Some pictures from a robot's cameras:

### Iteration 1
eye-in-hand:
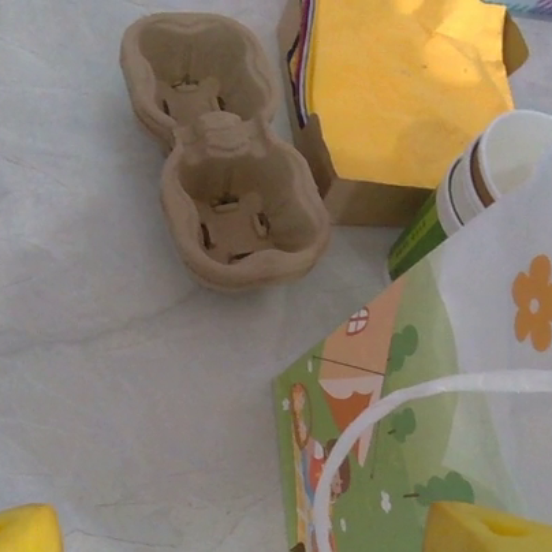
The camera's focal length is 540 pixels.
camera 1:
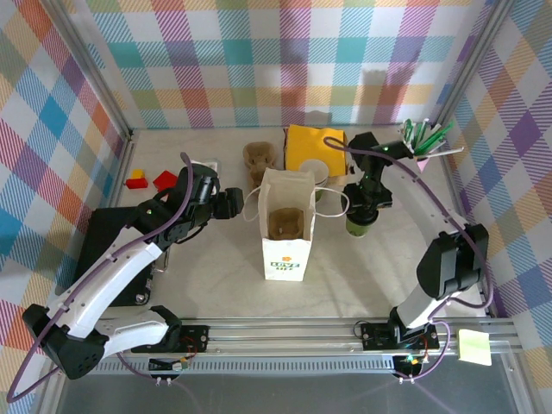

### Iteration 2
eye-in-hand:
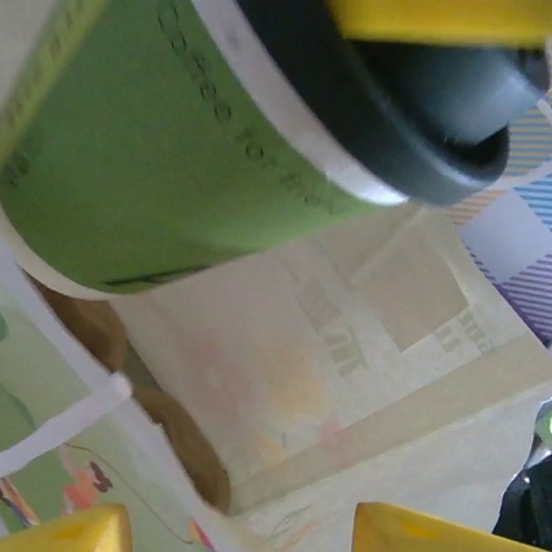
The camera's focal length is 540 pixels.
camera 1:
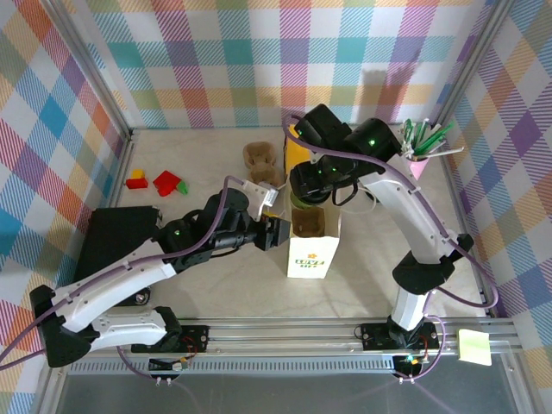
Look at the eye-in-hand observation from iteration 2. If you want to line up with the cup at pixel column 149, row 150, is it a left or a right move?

left


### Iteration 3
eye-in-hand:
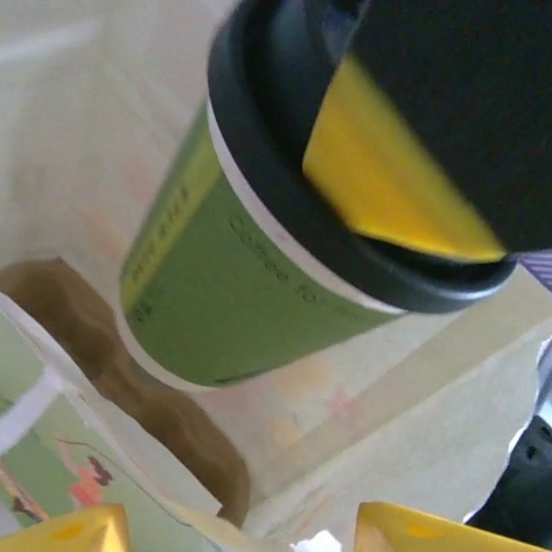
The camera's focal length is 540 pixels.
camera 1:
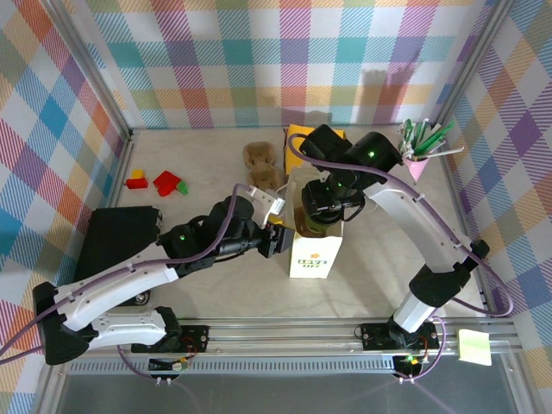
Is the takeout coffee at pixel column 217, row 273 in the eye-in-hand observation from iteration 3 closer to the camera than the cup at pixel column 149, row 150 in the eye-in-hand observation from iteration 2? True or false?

false

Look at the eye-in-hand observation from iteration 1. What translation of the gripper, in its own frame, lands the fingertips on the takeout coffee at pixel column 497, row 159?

0.147 meters to the right, then 0.027 meters up, then 0.244 meters forward

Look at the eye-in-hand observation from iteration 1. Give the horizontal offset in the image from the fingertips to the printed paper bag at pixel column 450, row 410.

0.074 meters to the right

